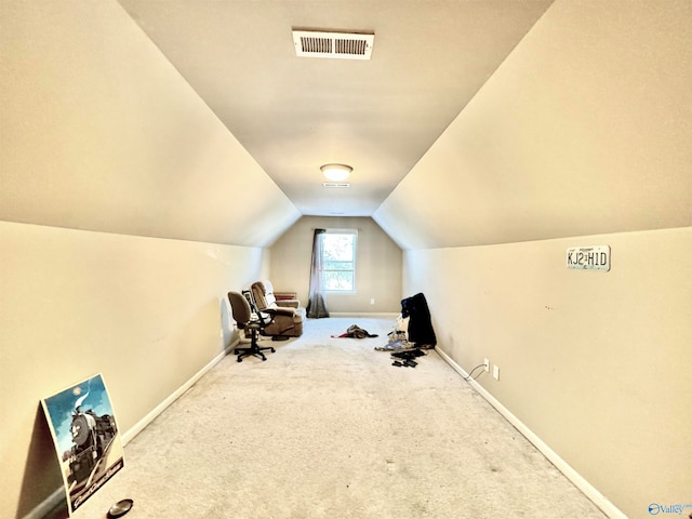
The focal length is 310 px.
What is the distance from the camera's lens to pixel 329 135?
243cm

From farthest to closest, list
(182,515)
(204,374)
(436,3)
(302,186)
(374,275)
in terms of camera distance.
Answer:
(374,275) → (302,186) → (204,374) → (182,515) → (436,3)

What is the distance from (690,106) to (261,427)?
294 centimetres

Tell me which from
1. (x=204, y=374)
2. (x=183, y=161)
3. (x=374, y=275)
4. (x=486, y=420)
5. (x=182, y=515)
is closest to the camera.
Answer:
(x=182, y=515)

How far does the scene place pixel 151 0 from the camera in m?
1.14

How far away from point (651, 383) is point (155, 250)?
3326 mm

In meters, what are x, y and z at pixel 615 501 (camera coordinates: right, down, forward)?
(1.39, 1.25, 1.59)

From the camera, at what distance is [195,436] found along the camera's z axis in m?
2.33

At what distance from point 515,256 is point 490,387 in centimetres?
129

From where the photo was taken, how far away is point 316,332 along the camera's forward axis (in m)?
5.59

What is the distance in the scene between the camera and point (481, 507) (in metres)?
1.67

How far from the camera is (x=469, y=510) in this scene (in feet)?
5.41

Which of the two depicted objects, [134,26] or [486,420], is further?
[486,420]

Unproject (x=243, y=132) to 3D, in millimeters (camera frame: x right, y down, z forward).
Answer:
(-788, -979, 2365)

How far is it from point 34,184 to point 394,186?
3.41 metres

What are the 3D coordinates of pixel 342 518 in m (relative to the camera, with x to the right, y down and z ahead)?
(-0.02, 1.35, 1.60)

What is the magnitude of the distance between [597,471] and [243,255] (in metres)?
4.88

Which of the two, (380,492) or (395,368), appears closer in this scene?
(380,492)

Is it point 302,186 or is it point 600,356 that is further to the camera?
point 302,186

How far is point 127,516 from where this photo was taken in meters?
1.59

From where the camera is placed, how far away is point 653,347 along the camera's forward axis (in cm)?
143

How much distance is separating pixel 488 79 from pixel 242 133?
1732 mm

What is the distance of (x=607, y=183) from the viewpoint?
1411mm
